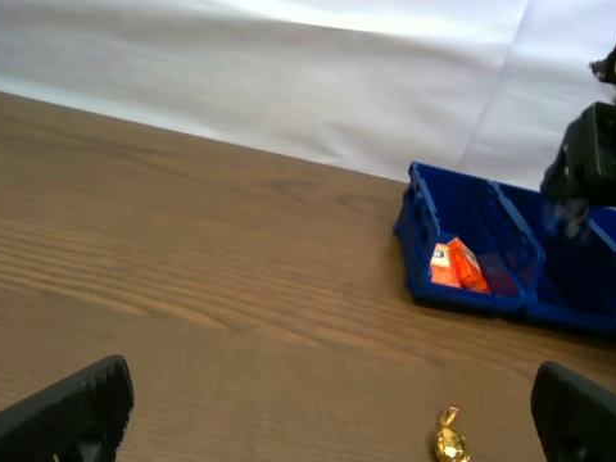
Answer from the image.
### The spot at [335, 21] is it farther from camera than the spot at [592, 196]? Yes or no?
Yes.

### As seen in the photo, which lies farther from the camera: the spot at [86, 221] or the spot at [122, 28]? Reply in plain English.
Looking at the spot at [86, 221] and the spot at [122, 28], the one further back is the spot at [122, 28].

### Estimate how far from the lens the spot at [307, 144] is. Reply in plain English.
The depth of the spot at [307, 144] is 59.8 cm.

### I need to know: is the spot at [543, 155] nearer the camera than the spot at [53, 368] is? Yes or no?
No.

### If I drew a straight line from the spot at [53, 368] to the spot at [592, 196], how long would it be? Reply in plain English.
The distance from the spot at [53, 368] to the spot at [592, 196] is 41.5 cm.

